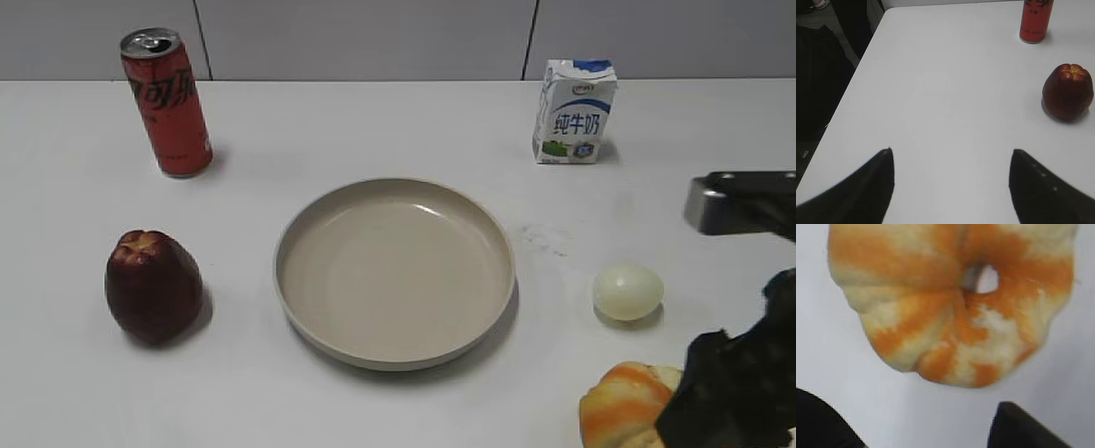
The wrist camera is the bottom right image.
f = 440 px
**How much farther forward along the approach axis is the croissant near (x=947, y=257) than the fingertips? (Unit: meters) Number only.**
0.057

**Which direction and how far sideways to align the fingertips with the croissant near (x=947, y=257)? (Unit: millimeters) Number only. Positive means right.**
26

